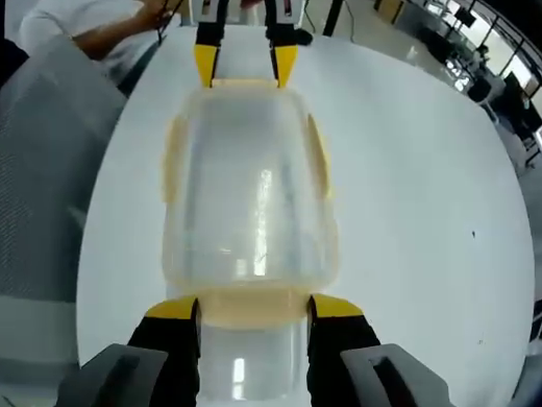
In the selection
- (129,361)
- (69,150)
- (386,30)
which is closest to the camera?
(129,361)

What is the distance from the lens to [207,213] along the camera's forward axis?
0.595 feet

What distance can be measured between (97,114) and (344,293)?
393 millimetres

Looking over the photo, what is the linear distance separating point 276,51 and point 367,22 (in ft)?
13.679

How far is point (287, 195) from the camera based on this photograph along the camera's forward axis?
0.628 ft

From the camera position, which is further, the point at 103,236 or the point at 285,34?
the point at 103,236

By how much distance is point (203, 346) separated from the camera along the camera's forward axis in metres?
0.176

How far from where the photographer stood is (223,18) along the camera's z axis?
0.144 metres

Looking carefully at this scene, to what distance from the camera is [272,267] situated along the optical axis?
0.537 feet

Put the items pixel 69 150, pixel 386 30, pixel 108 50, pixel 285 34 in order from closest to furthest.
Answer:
pixel 285 34 → pixel 69 150 → pixel 108 50 → pixel 386 30

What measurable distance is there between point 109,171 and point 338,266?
29.3 cm

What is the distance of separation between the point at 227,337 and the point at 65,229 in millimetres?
228

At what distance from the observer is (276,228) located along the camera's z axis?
0.587 ft

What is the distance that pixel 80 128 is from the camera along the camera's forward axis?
19.8cm

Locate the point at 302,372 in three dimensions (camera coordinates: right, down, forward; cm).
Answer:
(3.7, 17.5, 17.9)

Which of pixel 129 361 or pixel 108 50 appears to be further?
pixel 108 50

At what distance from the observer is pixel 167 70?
0.299 meters

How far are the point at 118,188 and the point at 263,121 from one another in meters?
0.185

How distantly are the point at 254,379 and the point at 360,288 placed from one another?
0.148m

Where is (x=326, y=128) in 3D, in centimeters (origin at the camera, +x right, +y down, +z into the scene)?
(8.0, -10.4, 29.4)

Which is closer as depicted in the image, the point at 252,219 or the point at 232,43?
the point at 252,219

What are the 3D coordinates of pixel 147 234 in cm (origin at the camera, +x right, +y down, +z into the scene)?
(-12.9, 3.4, 20.6)

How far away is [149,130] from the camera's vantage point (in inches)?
9.82
